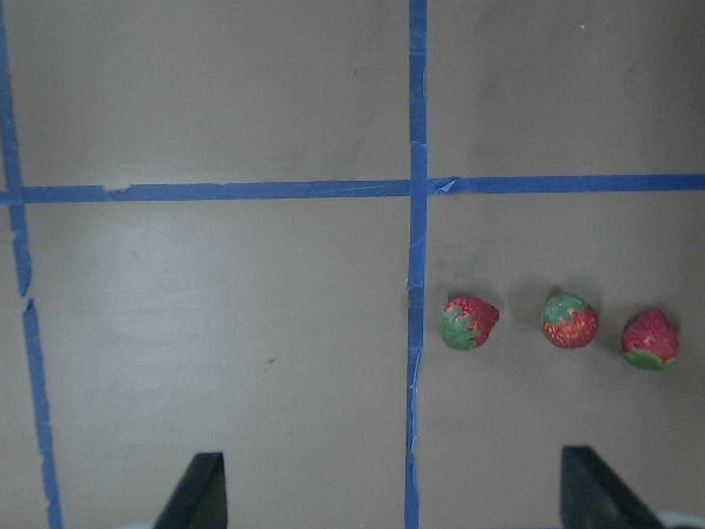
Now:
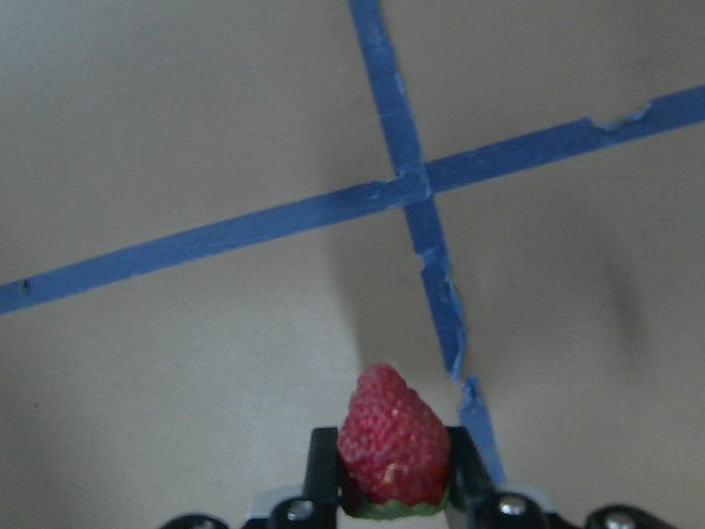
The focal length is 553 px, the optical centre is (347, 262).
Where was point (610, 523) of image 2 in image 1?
on the gripper
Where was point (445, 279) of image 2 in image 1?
[23, 246]
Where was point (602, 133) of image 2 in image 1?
[107, 194]
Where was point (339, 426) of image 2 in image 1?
out of view
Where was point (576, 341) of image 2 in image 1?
[84, 291]
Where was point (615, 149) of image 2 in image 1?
[111, 203]
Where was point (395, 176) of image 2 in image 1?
[6, 189]
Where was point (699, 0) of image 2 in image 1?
[156, 146]
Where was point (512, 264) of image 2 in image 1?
[58, 246]
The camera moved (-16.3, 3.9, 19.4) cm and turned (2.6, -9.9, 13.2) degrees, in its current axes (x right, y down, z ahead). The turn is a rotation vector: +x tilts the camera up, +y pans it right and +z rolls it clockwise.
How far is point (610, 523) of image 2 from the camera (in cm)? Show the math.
Match in image 1: it moves with the camera, so can't triangulate
Estimated depth ≈ 10.4 cm
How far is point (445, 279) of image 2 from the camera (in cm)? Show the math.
Match in image 1: (23, 246)
Lens distortion: small
With the camera's turn undone = (23, 246) rotated by (-2.6, 9.9, -13.2) degrees = (146, 330)
Parallax in x = 146 - 445 = -299 px
Pixels from centre = 146 - 347 = -201 px
Depth = (focal length * move right - pixels from centre * move ahead) / parallax = (553 * (-16.3) - (-201) * 19.4) / (-299) = (-9013.9 - (-3899.4)) / (-299) = -5114.5 / (-299) = 17.1 cm
